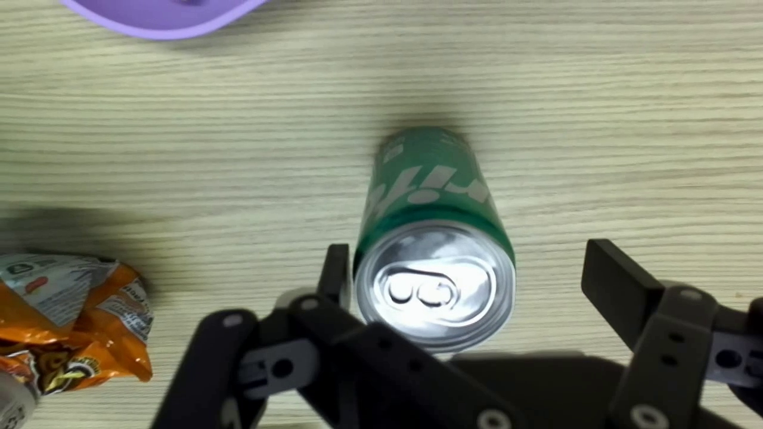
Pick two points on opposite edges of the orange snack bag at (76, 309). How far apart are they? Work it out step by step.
Real size ≈ 7.1 cm
Endpoints: (76, 255), (76, 389)
Size in the image = 389 - 255 = 134 px
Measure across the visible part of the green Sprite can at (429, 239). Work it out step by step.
Real size ≈ 5.0 cm
Endpoints: (357, 244), (506, 235)
Size in the image = √((506 - 357)² + (244 - 235)²) = 149 px
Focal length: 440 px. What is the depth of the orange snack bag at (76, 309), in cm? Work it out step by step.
Distance from the camera = focal length · real size / size in the image = 440 · 7.1 / 134 = 23.3 cm
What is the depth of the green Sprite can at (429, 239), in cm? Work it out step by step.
Distance from the camera = focal length · real size / size in the image = 440 · 5.0 / 149 = 14.8 cm
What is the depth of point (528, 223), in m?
0.248
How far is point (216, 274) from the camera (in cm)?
26.8
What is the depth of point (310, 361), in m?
0.106
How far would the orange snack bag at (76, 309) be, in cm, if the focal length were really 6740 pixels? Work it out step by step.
Distance from the camera = focal length · real size / size in the image = 6740 · 7.1 / 134 = 357.1 cm
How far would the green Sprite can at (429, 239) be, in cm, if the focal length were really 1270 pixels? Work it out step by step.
Distance from the camera = focal length · real size / size in the image = 1270 · 5.0 / 149 = 42.6 cm
